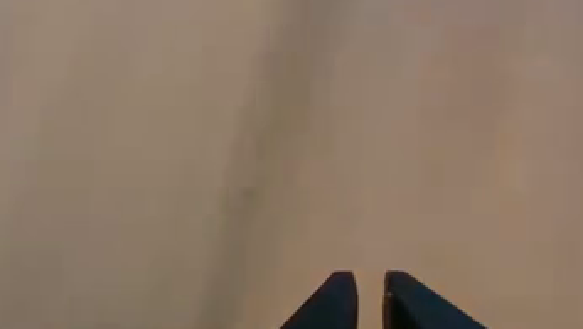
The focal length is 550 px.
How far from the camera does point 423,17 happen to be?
0.917 ft

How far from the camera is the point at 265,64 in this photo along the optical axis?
0.280 metres

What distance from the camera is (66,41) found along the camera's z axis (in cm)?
29.2

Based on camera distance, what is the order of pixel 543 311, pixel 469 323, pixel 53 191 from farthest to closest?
pixel 53 191
pixel 543 311
pixel 469 323

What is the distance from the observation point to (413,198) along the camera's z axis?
10.06 inches

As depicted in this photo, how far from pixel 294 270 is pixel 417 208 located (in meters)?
0.065

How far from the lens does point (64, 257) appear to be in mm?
261

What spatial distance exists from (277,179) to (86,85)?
11.0cm

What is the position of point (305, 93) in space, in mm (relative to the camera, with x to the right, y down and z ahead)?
(8, -35, 274)

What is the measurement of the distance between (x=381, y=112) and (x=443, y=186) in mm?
47

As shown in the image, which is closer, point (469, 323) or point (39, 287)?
point (469, 323)

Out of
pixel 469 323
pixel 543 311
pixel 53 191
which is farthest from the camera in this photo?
pixel 53 191

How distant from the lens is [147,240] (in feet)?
0.854

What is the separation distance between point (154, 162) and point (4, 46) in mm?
105

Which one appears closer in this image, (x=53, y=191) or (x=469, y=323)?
(x=469, y=323)

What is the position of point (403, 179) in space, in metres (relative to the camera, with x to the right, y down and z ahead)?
(0.054, 0.007, 0.258)

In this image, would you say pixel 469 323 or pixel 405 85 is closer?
pixel 469 323

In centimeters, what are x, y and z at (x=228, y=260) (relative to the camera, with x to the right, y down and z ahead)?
(-2.9, 4.5, 25.5)

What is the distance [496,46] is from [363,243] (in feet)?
0.394

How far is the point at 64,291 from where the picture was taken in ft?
0.843

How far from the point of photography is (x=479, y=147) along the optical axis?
259 mm

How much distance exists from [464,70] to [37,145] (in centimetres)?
21.6

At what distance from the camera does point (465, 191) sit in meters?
0.254
